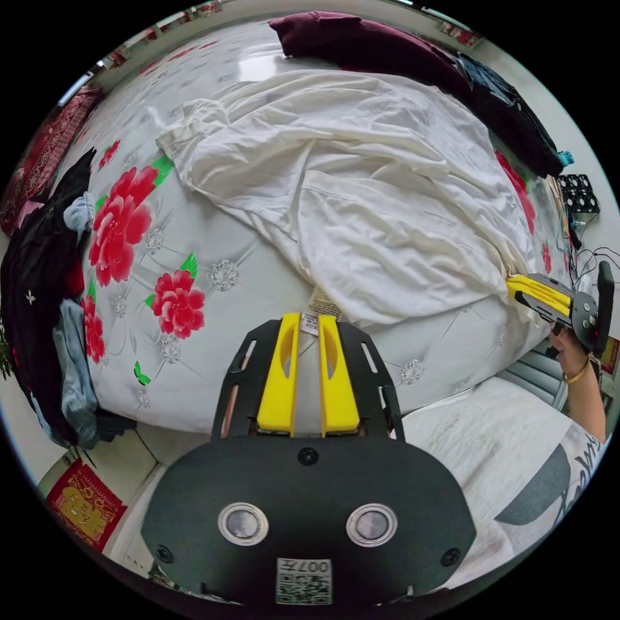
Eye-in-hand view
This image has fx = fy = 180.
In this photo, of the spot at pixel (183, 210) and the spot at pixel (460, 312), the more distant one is the spot at pixel (460, 312).
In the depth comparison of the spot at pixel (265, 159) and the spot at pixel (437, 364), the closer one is the spot at pixel (265, 159).
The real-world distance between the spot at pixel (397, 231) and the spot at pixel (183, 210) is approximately 0.29 m.
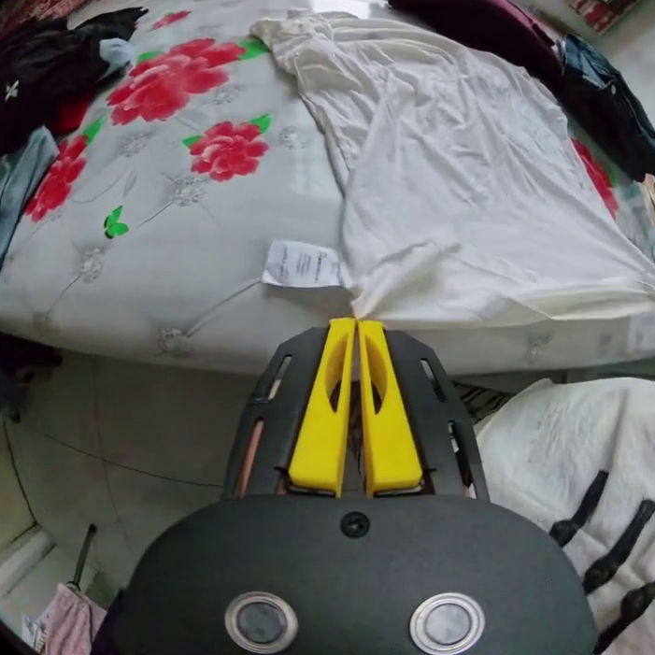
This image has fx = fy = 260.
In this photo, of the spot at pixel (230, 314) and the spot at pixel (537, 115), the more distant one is the spot at pixel (537, 115).
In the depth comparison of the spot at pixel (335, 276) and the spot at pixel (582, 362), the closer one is the spot at pixel (335, 276).
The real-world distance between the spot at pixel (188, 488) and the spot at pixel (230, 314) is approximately 1.28 m.
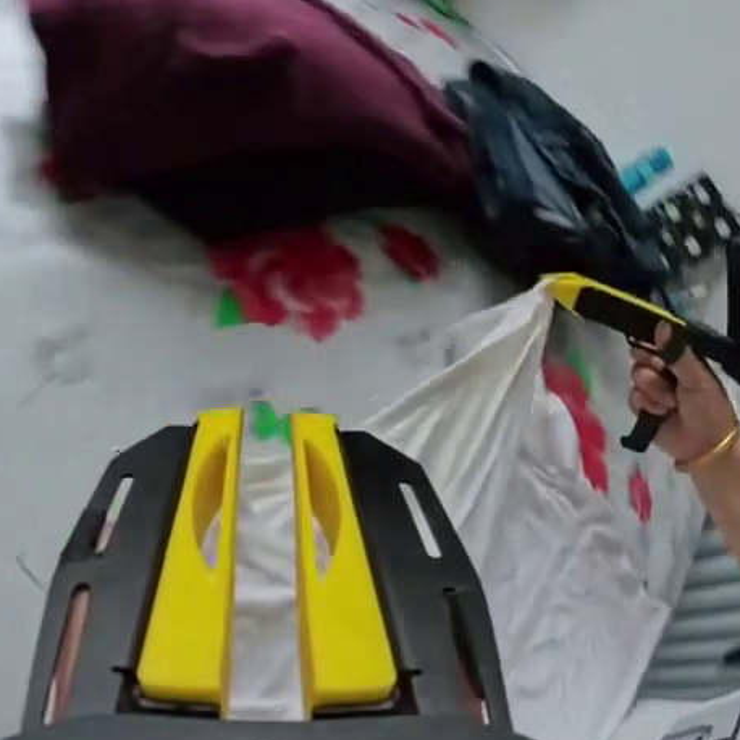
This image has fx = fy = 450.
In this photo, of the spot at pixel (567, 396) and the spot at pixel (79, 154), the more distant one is the spot at pixel (567, 396).
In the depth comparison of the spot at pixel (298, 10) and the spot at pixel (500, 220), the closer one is the spot at pixel (298, 10).
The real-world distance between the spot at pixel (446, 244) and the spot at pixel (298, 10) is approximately 0.35 m.
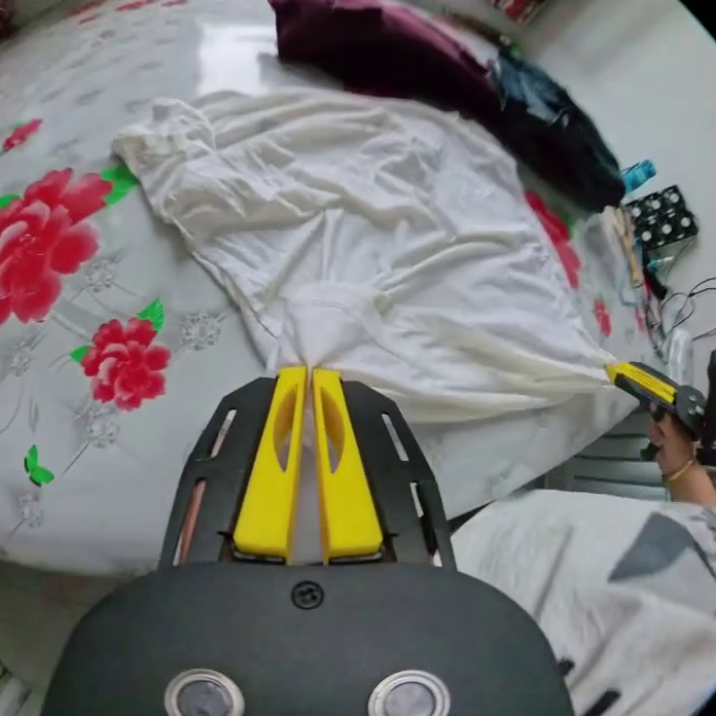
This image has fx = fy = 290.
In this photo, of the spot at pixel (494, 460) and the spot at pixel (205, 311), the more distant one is the spot at pixel (494, 460).
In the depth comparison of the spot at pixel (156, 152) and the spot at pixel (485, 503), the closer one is the spot at pixel (156, 152).
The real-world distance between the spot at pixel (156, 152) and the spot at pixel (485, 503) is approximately 0.62 m.
